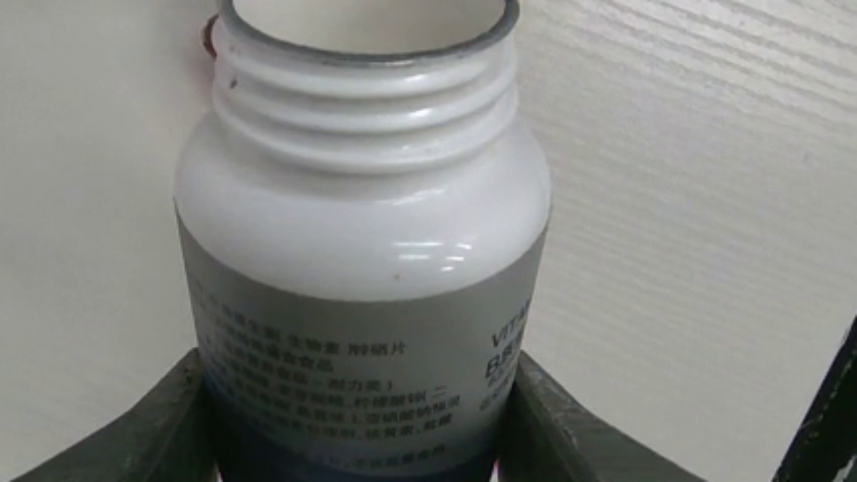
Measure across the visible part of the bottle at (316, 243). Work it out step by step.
Real span ≈ 4.7 cm
Edges: (180, 215), (530, 289)
Span in the image = √((530 − 180)² + (289 − 215)²) = 358 px
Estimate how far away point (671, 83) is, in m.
0.258
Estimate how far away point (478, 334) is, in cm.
10.0
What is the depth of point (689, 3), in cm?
25.4
